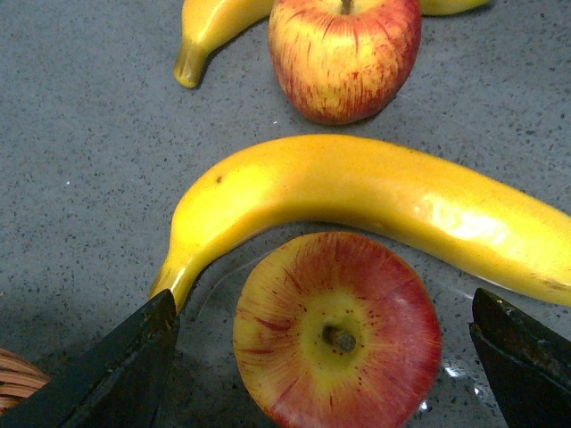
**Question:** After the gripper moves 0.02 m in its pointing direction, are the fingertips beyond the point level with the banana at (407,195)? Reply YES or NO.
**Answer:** NO.

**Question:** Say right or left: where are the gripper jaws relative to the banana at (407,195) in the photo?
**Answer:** Left.

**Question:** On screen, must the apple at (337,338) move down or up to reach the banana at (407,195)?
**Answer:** Up.

